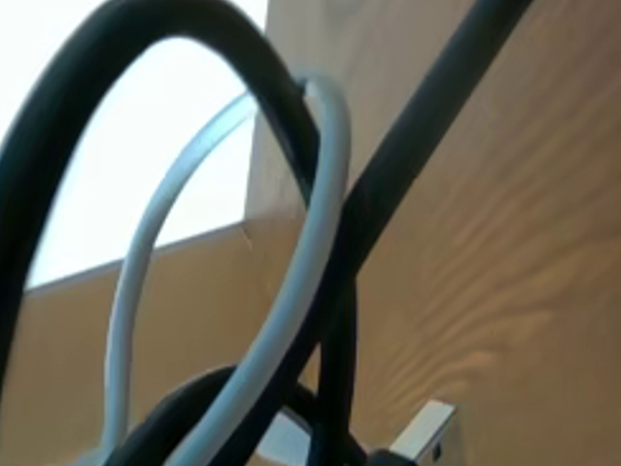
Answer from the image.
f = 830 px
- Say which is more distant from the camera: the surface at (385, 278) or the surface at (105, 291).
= surface at (105, 291)
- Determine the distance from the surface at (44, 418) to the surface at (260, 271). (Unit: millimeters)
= 323
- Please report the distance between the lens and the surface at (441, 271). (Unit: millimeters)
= 525
